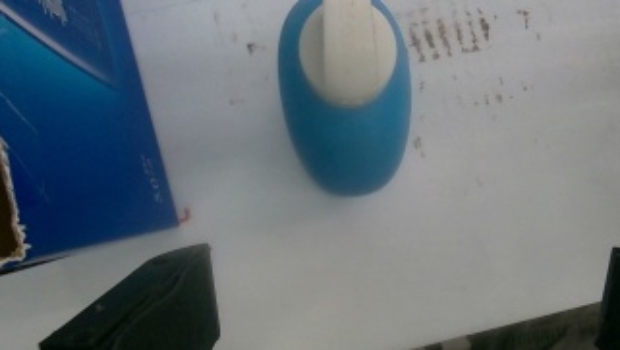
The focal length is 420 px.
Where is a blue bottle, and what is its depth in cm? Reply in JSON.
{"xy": [344, 80], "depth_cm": 13.7}
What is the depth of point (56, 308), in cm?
32.1
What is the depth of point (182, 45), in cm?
30.9
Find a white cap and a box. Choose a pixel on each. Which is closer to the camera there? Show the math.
White cap: at (346, 35), depth ≈ 13.2 cm
Box: at (62, 188), depth ≈ 18.8 cm
Compare the depths: 13.2 < 18.8
Closer to the camera: white cap
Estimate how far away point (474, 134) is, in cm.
33.5
